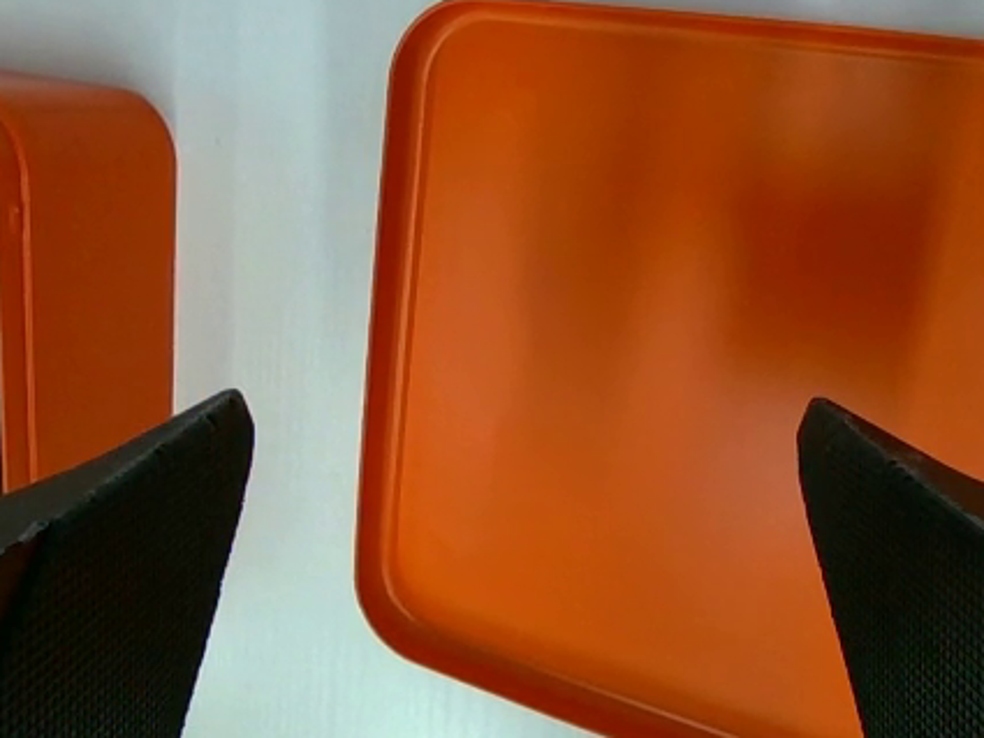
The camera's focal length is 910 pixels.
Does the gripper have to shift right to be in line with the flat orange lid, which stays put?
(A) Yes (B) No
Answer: A
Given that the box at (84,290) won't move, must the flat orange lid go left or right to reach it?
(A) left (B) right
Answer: A
